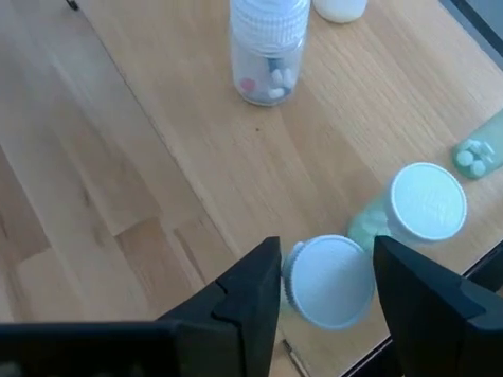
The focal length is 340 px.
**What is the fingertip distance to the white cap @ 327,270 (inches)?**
0.5

